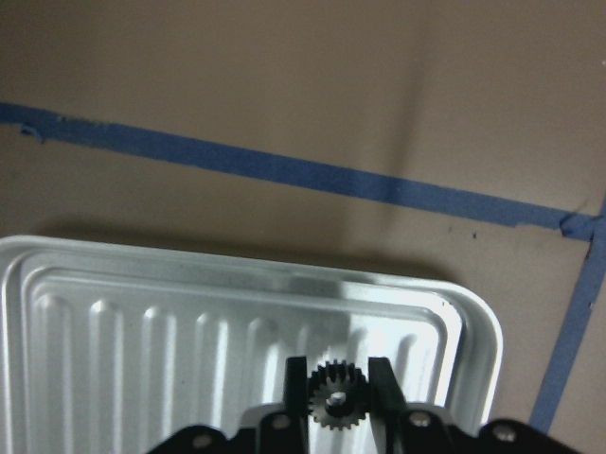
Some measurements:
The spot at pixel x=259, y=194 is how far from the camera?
~16.5 centimetres
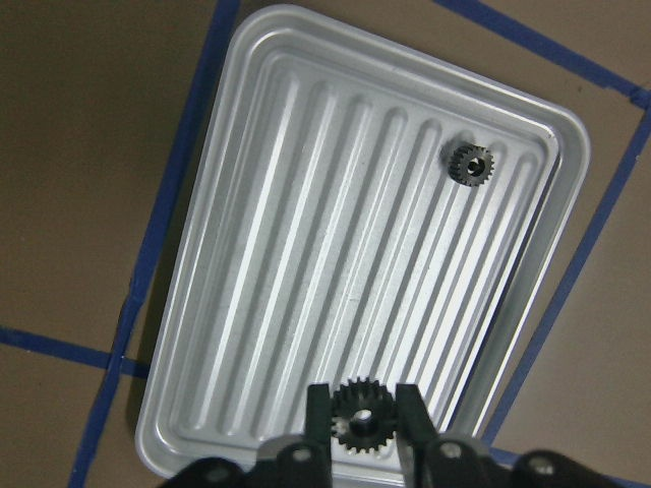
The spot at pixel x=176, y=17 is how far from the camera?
~22.0 centimetres
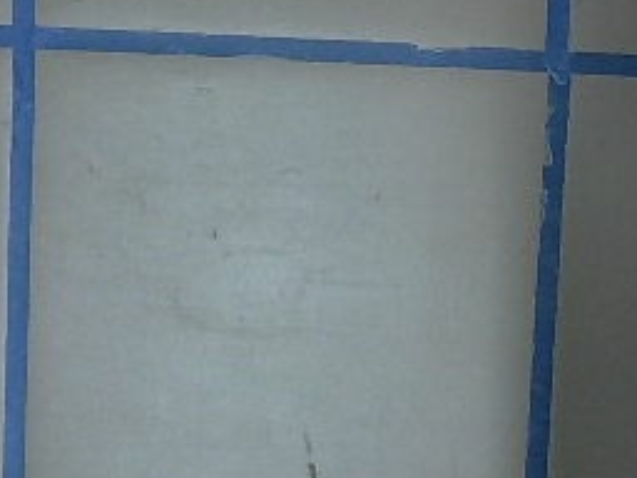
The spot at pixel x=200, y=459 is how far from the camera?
~55.6 centimetres
